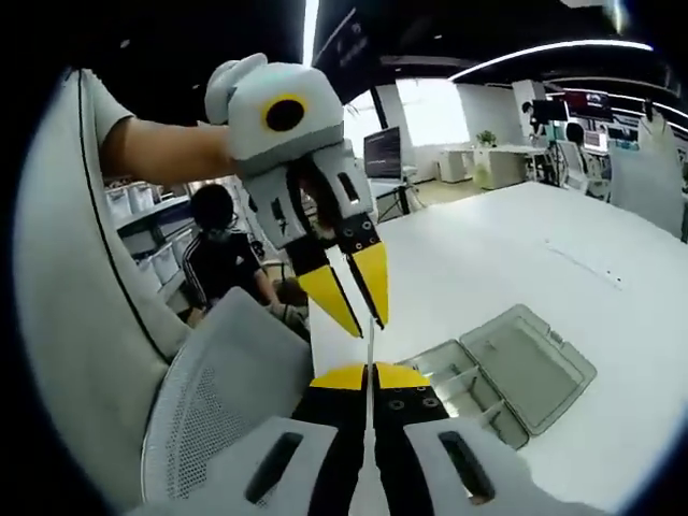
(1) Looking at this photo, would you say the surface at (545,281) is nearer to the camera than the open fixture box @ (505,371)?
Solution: no
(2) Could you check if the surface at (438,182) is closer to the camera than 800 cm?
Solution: yes
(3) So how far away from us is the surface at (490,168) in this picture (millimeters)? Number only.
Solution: 3191
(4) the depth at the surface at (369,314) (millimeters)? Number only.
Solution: 412
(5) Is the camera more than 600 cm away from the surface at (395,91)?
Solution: no
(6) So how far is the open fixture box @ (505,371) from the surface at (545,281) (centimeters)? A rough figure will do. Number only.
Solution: 25
